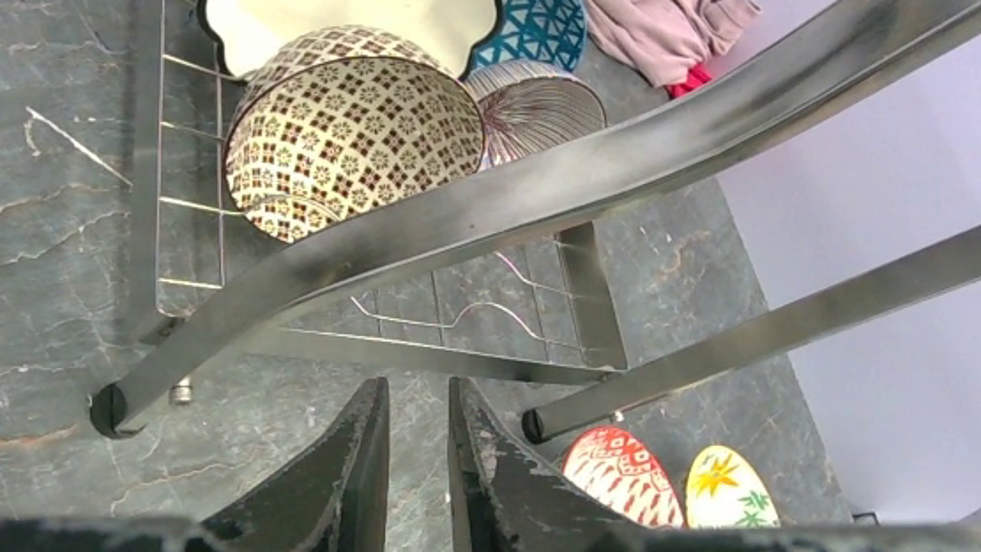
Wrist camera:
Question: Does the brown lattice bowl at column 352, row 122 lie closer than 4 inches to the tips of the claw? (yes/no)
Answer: no

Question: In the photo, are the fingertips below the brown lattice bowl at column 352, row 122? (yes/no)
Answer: yes

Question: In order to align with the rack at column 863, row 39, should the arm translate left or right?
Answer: right

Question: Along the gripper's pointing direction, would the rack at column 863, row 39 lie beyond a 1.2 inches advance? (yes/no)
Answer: yes

